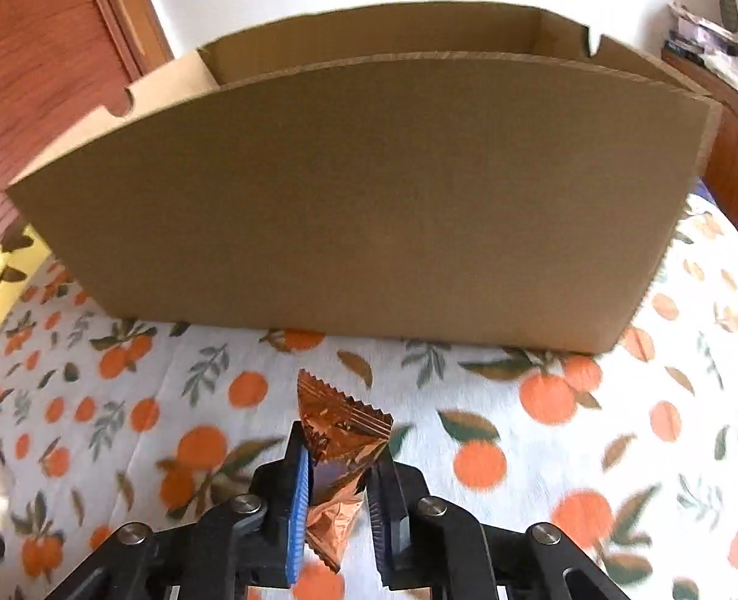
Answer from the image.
**distance from camera to the spot at pixel (x=286, y=426)?
(A) 5.9 in
(B) 11.0 in
(C) 20.4 in
(D) 38.1 in**
(A)

**Is the camera closer to the spot at pixel (x=296, y=490) than to the spot at pixel (x=156, y=502)?
(A) Yes
(B) No**
(A)

**Distance of the spot at pixel (x=650, y=371) from the lens?
(A) 5.5 in
(B) 24.6 in
(C) 11.6 in**
(A)

**Find out if the spot at pixel (x=601, y=176) is farther than 5 in from the camera
(A) Yes
(B) No**
(B)

**What's the distance to the spot at pixel (x=146, y=462) from the camera position?
(A) 5.6 in
(B) 3.2 in
(C) 17.6 in
(D) 10.0 in**
(A)

**Estimate how far from the lens the spot at pixel (x=444, y=415) is.
(A) 14.6 in
(B) 5.7 in
(C) 23.4 in
(D) 9.1 in**
(B)

**In three-dimensional space, how far apart are the spot at pixel (x=286, y=426) and the spot at pixel (x=296, y=490)?
(A) 2.9 in
(B) 4.4 in**
(A)

